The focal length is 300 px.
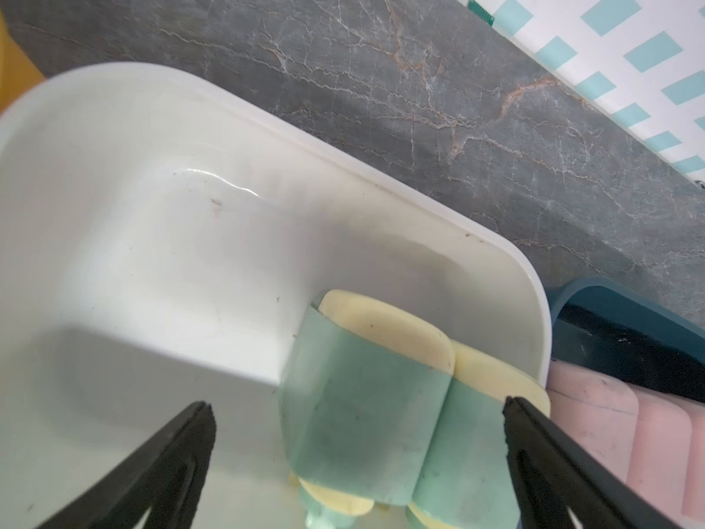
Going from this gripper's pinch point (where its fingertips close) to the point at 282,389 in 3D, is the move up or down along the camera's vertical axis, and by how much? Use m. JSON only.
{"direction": "down", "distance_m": 0.019}

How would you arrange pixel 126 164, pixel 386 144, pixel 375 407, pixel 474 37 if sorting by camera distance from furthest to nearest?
pixel 474 37 > pixel 386 144 > pixel 126 164 > pixel 375 407

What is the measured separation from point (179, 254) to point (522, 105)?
29.3 centimetres

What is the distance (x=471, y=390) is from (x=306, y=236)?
12.0cm

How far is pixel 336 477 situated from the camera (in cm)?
10.7

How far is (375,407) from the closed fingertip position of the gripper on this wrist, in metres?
0.019

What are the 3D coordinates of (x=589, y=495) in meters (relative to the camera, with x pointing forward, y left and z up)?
(0.063, -0.050, -0.046)

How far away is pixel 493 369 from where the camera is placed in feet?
0.425

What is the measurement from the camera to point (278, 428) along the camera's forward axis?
17.7cm

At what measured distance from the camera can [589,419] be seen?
151 millimetres

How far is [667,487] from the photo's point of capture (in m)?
0.177

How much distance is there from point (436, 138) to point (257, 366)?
0.644ft

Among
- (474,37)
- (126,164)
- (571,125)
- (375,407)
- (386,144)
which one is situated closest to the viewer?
(375,407)

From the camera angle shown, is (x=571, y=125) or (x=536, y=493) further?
(x=571, y=125)

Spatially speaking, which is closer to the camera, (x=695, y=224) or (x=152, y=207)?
(x=152, y=207)

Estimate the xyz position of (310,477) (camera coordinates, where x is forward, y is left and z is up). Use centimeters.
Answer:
(10.6, 1.4, -6.9)

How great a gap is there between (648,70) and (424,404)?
1.270ft

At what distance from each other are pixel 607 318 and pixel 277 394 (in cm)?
26.2

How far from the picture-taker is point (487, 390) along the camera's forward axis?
12.7 cm

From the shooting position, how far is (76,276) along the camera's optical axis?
0.149 meters

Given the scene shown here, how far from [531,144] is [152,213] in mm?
295

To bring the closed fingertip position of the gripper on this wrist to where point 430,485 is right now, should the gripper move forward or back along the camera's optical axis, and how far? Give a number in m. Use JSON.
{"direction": "forward", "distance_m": 0.026}

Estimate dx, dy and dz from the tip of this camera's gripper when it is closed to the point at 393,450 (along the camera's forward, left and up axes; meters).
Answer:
(0.019, -0.014, -0.019)

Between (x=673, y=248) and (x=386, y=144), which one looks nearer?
(x=386, y=144)

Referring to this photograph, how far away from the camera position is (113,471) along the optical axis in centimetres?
6.7

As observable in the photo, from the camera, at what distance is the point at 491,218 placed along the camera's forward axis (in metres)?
0.241

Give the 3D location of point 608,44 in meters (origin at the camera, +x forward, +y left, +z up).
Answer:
(0.274, -0.245, 0.196)
